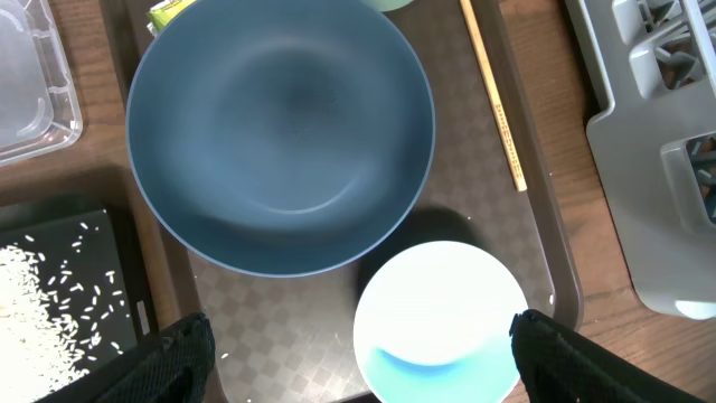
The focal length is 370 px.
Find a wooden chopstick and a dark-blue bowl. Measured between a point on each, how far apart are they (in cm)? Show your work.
Wooden chopstick: at (492, 102), depth ~ 29.6 cm
Dark-blue bowl: at (281, 134), depth ~ 28.3 cm
Difference across the image ~ 17.2 cm
Depth difference = 29.6 - 28.3 = 1.3 cm
Distance = sqrt(difference across the image**2 + depth difference**2) = sqrt(17.2**2 + 1.3**2) = 17.2 cm
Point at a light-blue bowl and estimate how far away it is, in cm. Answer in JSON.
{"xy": [442, 308], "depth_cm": 28.2}
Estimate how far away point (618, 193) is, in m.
0.291
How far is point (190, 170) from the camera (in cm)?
25.8
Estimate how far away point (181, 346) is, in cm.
8.5
